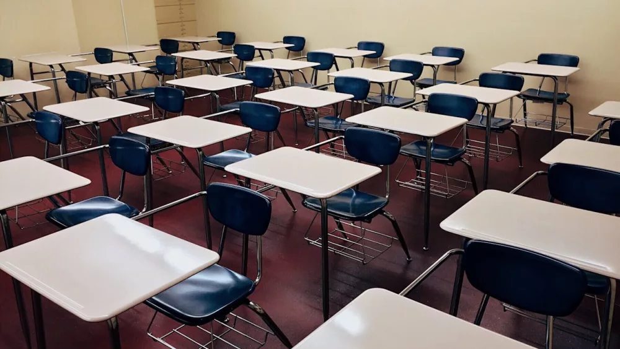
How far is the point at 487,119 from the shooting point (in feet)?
13.9

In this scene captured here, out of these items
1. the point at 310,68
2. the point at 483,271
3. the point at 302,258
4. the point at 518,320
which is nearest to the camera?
the point at 483,271

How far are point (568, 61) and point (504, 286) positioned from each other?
15.5 feet

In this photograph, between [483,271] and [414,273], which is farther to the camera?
[414,273]

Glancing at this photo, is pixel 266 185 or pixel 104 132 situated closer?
pixel 266 185

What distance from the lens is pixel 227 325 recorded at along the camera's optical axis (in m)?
2.63

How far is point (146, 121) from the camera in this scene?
266 inches

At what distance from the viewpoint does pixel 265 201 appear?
2322 millimetres

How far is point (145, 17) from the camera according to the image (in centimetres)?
866

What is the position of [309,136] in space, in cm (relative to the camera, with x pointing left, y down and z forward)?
(0, -46, 614)

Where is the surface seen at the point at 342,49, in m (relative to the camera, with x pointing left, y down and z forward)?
(-0.48, -1.83, 7.48)

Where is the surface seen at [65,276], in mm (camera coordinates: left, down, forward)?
(868, 363, 1818)

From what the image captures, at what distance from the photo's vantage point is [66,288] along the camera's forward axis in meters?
1.74

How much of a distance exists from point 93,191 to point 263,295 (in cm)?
235

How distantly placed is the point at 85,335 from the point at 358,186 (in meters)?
2.35

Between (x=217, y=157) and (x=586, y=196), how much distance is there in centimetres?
257

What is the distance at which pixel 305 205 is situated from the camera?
3.10 meters

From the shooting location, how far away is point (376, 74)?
5.54m

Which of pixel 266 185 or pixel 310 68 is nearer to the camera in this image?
pixel 266 185

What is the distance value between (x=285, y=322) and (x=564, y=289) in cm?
151

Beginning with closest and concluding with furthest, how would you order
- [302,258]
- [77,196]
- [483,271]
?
1. [483,271]
2. [302,258]
3. [77,196]

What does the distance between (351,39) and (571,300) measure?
657 centimetres

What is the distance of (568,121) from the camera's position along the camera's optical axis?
6.11 m
